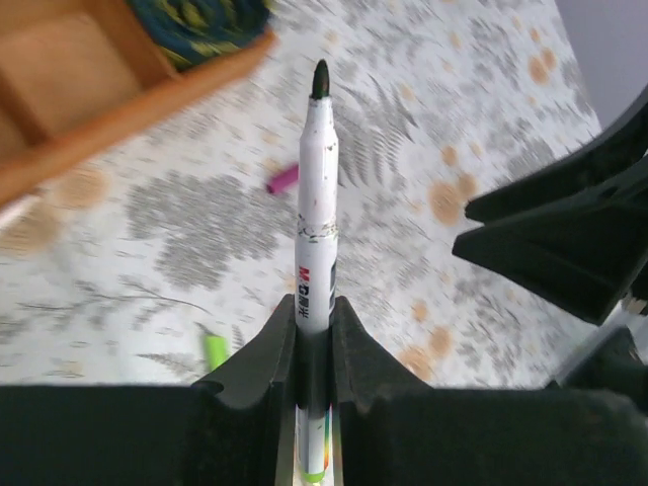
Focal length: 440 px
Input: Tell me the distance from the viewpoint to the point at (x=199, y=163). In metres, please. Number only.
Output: 0.329
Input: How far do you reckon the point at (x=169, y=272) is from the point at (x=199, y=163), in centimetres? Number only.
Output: 8.6
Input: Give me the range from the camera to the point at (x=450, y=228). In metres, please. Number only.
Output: 0.453
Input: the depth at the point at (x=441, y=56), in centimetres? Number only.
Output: 49.0
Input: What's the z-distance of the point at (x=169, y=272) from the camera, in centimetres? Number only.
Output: 30.6
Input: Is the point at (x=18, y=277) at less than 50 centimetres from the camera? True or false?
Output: true
